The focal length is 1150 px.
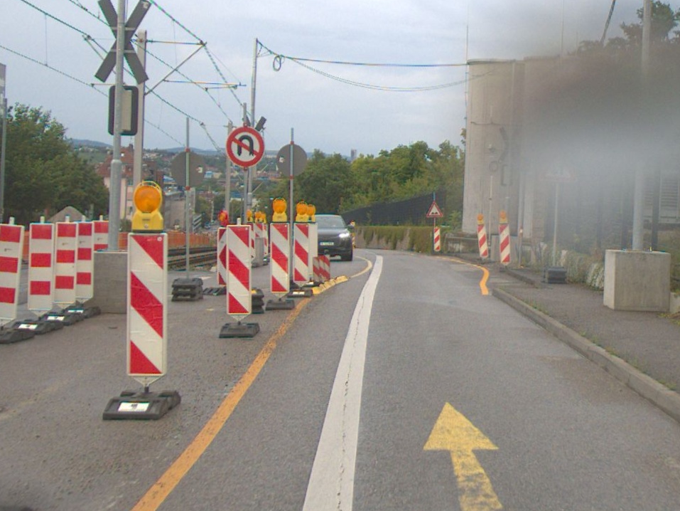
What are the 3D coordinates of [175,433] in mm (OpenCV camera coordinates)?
(-1110, 1154, 8093)

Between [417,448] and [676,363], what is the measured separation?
4382mm

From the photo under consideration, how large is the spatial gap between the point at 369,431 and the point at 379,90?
30.4 m

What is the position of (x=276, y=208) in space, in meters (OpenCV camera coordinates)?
(-0.96, -0.68, 17.92)

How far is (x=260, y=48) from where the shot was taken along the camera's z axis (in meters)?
36.2

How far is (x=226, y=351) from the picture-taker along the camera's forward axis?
41.9ft

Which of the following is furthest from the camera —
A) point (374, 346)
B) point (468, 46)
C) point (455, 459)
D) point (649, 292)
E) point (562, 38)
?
point (468, 46)

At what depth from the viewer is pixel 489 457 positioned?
719 cm

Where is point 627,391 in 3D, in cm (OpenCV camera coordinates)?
(249, 113, 981)

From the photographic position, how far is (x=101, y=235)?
1853cm

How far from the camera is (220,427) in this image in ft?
27.2

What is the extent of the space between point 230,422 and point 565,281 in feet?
54.3

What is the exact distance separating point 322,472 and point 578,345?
6626 millimetres

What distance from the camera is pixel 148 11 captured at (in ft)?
57.9

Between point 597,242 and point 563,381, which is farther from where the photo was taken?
point 597,242

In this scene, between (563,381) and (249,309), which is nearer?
(563,381)

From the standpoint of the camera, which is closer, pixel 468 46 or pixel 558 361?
pixel 558 361

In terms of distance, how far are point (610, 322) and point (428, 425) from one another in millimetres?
7672

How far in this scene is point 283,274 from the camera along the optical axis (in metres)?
18.2

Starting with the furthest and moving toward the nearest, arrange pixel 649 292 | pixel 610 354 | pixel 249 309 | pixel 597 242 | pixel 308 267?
pixel 597 242 > pixel 308 267 > pixel 649 292 > pixel 249 309 > pixel 610 354

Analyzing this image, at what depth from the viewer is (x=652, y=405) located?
914 cm

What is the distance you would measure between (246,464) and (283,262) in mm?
11077

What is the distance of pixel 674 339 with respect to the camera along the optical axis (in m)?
13.2
